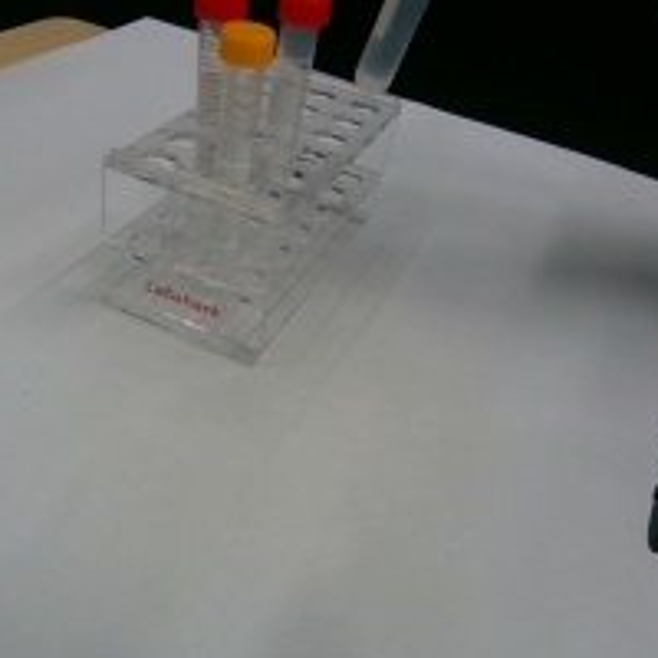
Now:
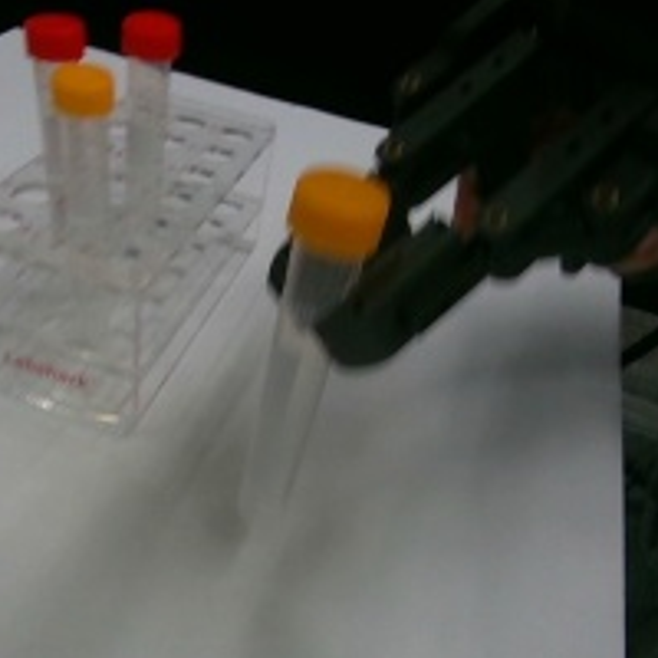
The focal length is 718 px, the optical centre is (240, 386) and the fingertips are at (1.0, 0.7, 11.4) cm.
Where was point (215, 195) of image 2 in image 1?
[344, 158]
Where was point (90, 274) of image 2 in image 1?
[240, 205]
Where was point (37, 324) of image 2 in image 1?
[178, 258]
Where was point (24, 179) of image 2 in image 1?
[177, 129]
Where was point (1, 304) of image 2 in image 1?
[147, 238]
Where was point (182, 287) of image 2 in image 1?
[307, 241]
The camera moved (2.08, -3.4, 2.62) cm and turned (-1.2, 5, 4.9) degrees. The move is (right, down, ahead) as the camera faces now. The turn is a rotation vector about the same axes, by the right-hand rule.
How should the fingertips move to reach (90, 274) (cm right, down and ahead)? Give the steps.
Match in image 1: (240, 205)
Lens distortion: small
With the camera's turn undone = (240, 205) rotated by (1.2, -5, -4.9) degrees = (161, 191)
Disparity in y = 191 - 274 = -83 px
Pixels from centre = 191 - 386 = -195 px
Depth = (focal length * move down - pixels from centre * move ahead) / disparity = (718 * (-3.4) - (-195) * 2.62) / (-83) = (-2441.2 - (-510.9)) / (-83) = -1930.3 / (-83) = 23.3 cm
Right of the camera = (x - centre x) * depth / focal length = (90 - 240) * 23.3 / 718 = -4.9 cm
Down from the camera = (y - centre y) * depth / focal length = (274 - 386) * 23.3 / 718 = -3.6 cm
From the fingertips = (right, down, depth) - fingertips = (-4.9, -3.6, 23.3) - (1.0, 0.7, 11.4) = (-5.9, -4.3, 11.9) cm
If I closed now, would that point be between the fingertips? no
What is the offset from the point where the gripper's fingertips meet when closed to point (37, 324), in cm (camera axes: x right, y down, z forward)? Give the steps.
Match in image 1: (178, 258)
Lens distortion: small
With the camera's turn undone = (178, 258) rotated by (1.2, -5, -4.9) degrees = (102, 249)
Disparity in y = 249 - 324 = -75 px
Pixels from centre = 249 - 386 = -137 px
Depth = (focal length * move down - pixels from centre * move ahead) / disparity = (718 * (-3.4) - (-137) * 2.62) / (-75) = (-2441.2 - (-358.94)) / (-75) = -2082.26 / (-75) = 27.8 cm
Right of the camera = (x - centre x) * depth / focal length = (37 - 240) * 27.8 / 718 = -7.9 cm
Down from the camera = (y - centre y) * depth / focal length = (324 - 386) * 27.8 / 718 = -2.4 cm
From the fingertips = (right, down, depth) - fingertips = (-7.9, -2.4, 27.8) - (1.0, 0.7, 11.4) = (-8.9, -3.1, 16.4) cm
If I closed now, would that point be between the fingertips? no
